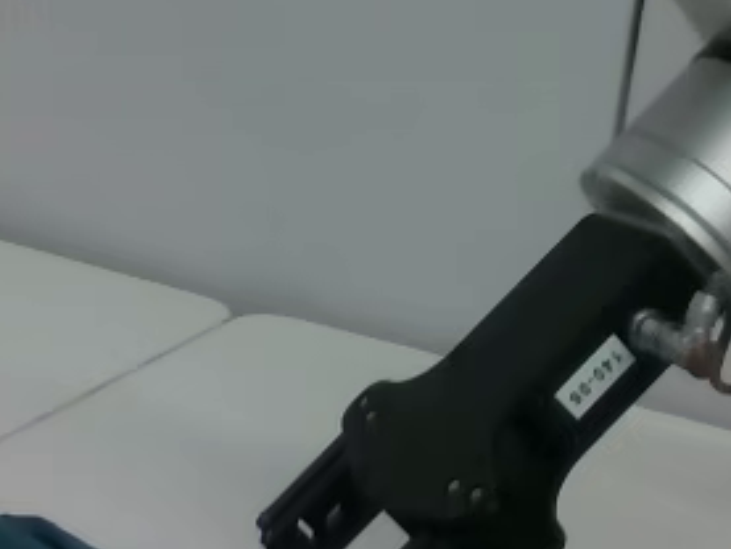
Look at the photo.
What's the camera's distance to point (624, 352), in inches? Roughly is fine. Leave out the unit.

17

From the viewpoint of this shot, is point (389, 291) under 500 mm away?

No

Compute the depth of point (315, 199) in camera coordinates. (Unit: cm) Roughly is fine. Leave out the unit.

92

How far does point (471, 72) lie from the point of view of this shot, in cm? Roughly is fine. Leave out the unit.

87

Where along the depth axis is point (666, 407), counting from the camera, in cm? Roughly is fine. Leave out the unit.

87

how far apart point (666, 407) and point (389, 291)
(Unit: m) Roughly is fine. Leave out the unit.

0.16

